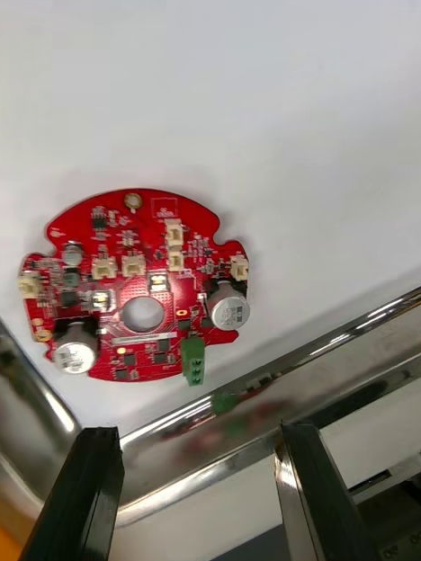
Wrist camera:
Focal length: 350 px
The range from the camera to the round red board at (134, 288) is 145mm.
The range from the camera to the surface at (257, 359) is 179mm.
The range from the camera to the surface at (316, 205) is 160mm.
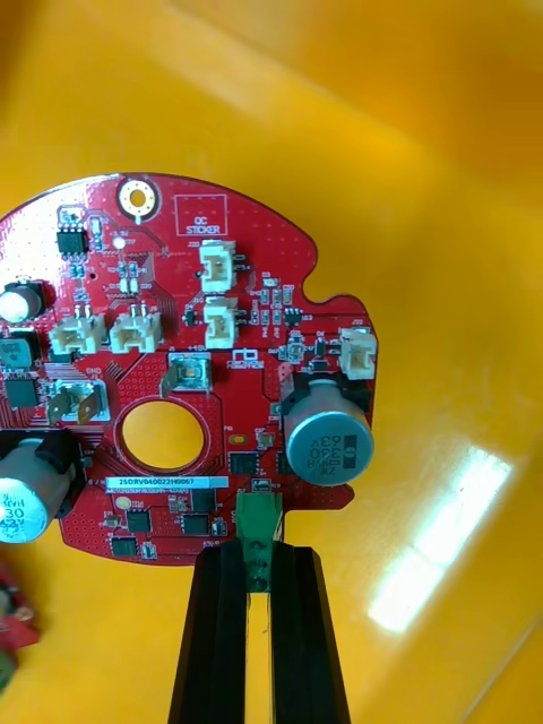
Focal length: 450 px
The range from the camera to the circuit board at (243, 327) is 99mm.
The range from the camera to the surface at (412, 55) is 105mm.
The range from the camera to the surface at (162, 149) is 140mm.
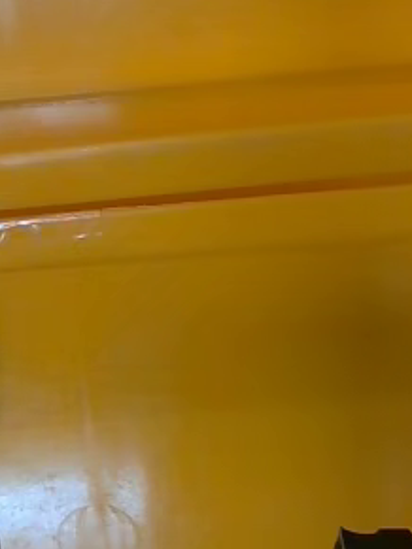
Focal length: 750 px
The range from the camera to the surface at (44, 499) is 294mm.
The range from the camera to the surface at (125, 285) is 264mm.
The range from the camera to the surface at (380, 33) is 238mm.
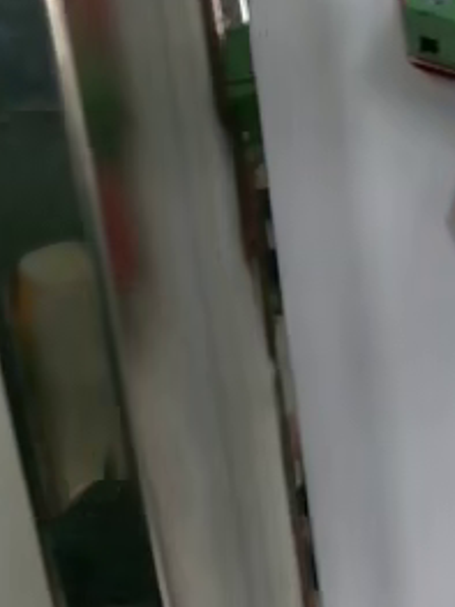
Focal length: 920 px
The range from the camera to the surface at (220, 24) is 99mm.
The range from the camera to the surface at (345, 386) is 111mm.
The range from the camera to the surface at (215, 160) is 97mm.
